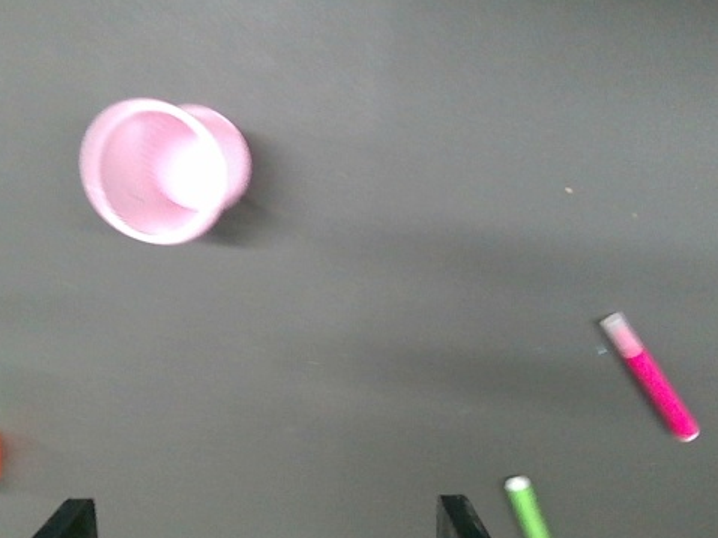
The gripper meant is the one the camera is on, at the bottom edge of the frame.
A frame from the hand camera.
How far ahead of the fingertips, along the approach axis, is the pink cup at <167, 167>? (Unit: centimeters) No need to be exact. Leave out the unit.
30

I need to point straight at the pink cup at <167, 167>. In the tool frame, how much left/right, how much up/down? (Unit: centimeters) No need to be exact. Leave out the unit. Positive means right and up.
[-10, 15]

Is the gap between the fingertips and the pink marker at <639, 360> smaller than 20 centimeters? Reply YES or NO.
NO

